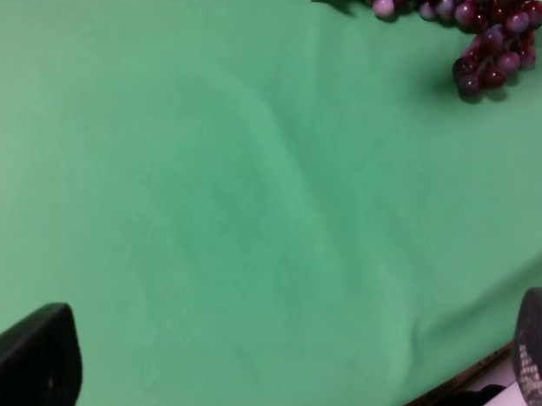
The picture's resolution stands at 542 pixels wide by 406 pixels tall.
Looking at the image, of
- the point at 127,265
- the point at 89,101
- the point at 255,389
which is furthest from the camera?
the point at 89,101

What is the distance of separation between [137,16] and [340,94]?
0.638 feet

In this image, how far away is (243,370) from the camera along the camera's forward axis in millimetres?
335

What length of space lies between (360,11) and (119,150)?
0.250 metres

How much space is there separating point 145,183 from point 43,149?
0.274 feet

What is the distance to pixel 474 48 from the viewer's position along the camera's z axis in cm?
42.9

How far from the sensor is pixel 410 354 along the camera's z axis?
1.116 ft

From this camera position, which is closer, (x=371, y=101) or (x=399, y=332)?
(x=399, y=332)

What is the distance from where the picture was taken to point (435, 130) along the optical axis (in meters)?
0.423

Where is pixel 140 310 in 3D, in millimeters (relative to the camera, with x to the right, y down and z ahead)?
(-86, 71, 351)

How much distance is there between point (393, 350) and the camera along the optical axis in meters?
0.342

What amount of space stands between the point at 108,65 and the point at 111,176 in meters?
0.108

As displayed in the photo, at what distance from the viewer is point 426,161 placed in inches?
16.14

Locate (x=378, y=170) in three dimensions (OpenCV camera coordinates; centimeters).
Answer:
(8.2, -2.5, 40.5)

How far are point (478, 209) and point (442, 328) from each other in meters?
0.097

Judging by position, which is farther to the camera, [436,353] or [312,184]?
[312,184]

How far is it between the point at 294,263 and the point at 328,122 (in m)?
0.124

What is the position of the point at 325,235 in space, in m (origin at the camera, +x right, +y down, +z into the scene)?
(0.039, 0.023, 0.379)

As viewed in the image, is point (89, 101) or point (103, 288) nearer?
point (103, 288)

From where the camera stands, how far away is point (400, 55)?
459 millimetres

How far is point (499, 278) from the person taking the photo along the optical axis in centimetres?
36.6

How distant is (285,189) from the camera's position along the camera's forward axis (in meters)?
0.396

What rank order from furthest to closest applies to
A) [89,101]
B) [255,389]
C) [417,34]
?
[417,34], [89,101], [255,389]
